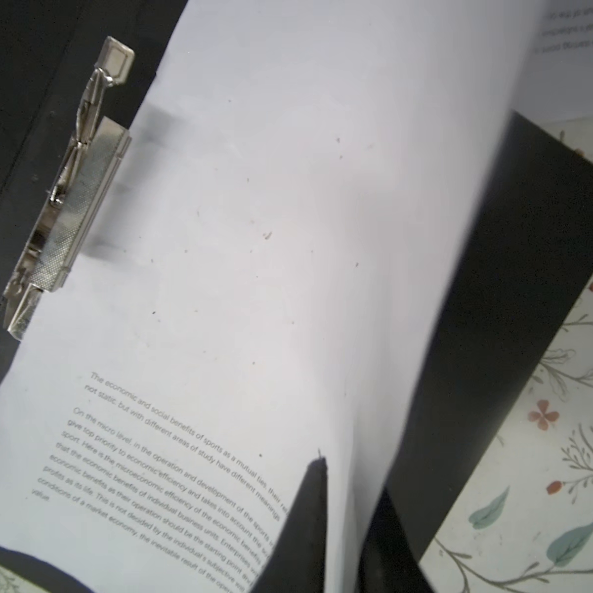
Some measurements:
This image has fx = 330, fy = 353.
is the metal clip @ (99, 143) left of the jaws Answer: yes
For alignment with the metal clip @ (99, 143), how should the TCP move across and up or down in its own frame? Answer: Move the gripper 93 mm left and 77 mm up.
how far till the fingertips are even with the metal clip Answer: 78 mm along the approach axis.
